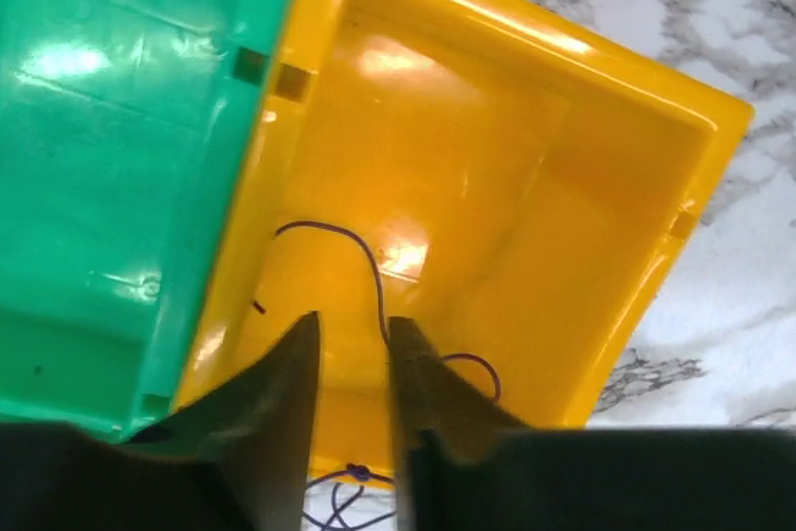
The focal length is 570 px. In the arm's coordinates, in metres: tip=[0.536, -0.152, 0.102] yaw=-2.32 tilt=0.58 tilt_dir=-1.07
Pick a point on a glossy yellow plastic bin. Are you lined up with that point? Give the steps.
Glossy yellow plastic bin: pixel (524, 169)
Spot straight below the gripper: (327, 245)
Gap right in the picture ≈ 0.077 m
Gap up in the picture ≈ 0.028 m
Picture right, in the arm's axes = (cos(yaw), sin(yaw)) = (cos(-2.32), sin(-2.32)) = (-0.681, -0.732)
Picture up, in the arm's axes = (-sin(yaw), cos(yaw)) = (0.732, -0.681)
Move = gap right × picture right + gap up × picture up = 0.077 × (-0.681, -0.732) + 0.028 × (0.732, -0.681) = (-0.032, -0.075) m
New position = tip + move = (0.536, -0.152) + (-0.032, -0.075) = (0.504, -0.227) m
Length of the move = √((-0.032)² + (-0.075)²) = 0.082 m
Lined up (within 0.02 m)? 0.082 ≥ 0.02, so no
